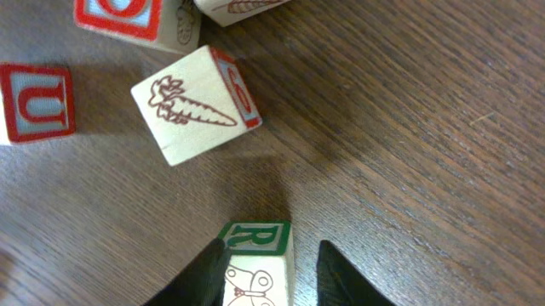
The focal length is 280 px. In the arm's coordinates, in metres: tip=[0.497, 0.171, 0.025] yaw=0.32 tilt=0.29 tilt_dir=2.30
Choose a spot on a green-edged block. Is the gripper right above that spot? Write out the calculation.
Green-edged block: at (252, 238)
Spot straight below the gripper: (270, 250)
Error right in the picture ≈ -0.009 m
Error up in the picture ≈ -0.001 m
Picture right, in the arm's axes = (cos(yaw), sin(yaw)) = (cos(0.32), sin(0.32)) = (0.949, 0.315)
Picture up, in the arm's axes = (-sin(yaw), cos(yaw)) = (-0.315, 0.949)
Move = error right × picture right + error up × picture up = -0.009 × (0.949, 0.315) + (-0.001) × (-0.315, 0.949) = (-0.008, -0.004) m
Goal = tip + move = (0.497, 0.171) + (-0.008, -0.004) = (0.489, 0.167) m
Distance to move = √((-0.008)² + (-0.004)²) = 0.009 m
Lined up (within 0.02 m)? 0.009 < 0.02, so yes
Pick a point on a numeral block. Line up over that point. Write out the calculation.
Numeral block: at (193, 99)
Spot straight below the gripper: (270, 250)
Error right in the picture ≈ -0.025 m
Error up in the picture ≈ 0.052 m
Picture right, in the arm's axes = (cos(yaw), sin(yaw)) = (cos(0.32), sin(0.32)) = (0.949, 0.315)
Picture up, in the arm's axes = (-sin(yaw), cos(yaw)) = (-0.315, 0.949)
Move = error right × picture right + error up × picture up = -0.025 × (0.949, 0.315) + 0.052 × (-0.315, 0.949) = (-0.040, 0.041) m
Goal = tip + move = (0.497, 0.171) + (-0.040, 0.041) = (0.457, 0.212) m
Distance to move = √((-0.040)² + 0.041²) = 0.057 m
Lined up before the move (within 0.02 m)? 0.057 ≥ 0.02, so no
